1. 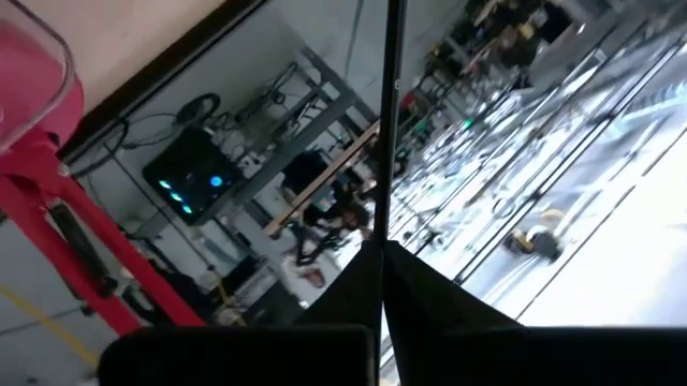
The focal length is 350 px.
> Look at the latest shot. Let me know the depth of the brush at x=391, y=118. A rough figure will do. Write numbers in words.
Eleven centimetres.
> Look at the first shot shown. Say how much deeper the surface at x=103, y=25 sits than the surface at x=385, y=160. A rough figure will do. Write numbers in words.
Sixteen centimetres.
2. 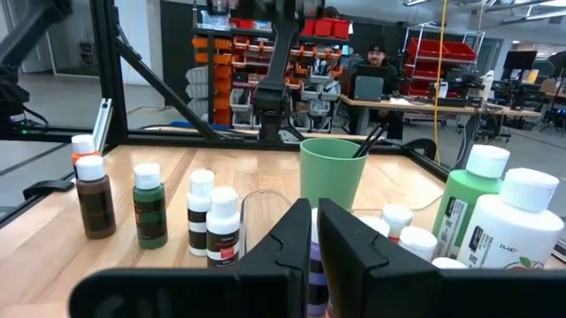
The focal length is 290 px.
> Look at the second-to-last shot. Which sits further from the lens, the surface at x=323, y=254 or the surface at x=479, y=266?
The surface at x=479, y=266.
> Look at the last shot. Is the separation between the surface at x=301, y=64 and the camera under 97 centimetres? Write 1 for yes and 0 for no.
0
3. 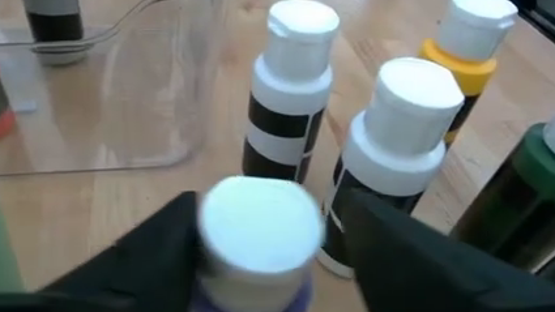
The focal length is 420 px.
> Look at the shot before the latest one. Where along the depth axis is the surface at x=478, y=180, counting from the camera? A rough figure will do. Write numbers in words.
Twenty-five centimetres.
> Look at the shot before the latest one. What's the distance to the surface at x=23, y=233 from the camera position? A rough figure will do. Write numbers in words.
Thirty-five centimetres.
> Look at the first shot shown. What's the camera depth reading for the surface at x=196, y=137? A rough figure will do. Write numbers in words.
Two hundred fifty-seven centimetres.
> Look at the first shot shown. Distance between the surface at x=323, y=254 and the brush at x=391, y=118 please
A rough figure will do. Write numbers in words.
Three hundred fifteen centimetres.
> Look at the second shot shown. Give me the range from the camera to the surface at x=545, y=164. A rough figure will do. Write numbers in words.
Three hundred eleven centimetres.
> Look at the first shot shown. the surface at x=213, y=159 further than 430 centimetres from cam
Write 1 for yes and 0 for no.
0
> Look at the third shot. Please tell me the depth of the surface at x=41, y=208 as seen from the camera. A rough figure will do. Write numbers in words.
Twenty centimetres.
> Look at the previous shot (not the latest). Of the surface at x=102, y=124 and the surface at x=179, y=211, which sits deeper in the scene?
The surface at x=102, y=124.
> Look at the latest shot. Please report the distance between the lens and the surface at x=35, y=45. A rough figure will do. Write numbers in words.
Fifteen centimetres.
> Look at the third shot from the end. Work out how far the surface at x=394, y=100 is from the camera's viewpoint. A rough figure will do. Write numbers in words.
Eleven centimetres.
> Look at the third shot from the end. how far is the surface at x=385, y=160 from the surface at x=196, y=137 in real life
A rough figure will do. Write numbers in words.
Two hundred seventy-three centimetres.
